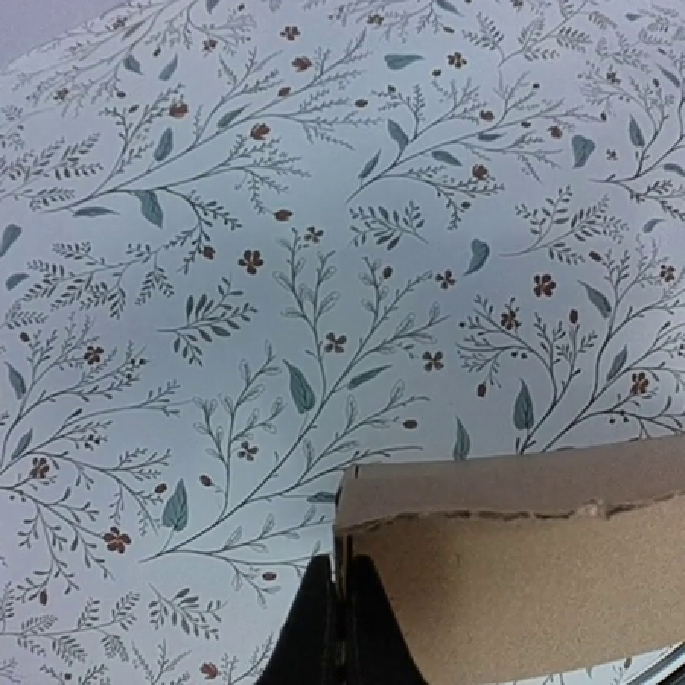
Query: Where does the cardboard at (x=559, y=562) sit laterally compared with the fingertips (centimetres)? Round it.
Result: 6 centimetres right
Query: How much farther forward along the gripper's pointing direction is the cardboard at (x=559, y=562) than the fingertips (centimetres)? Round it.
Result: 2 centimetres
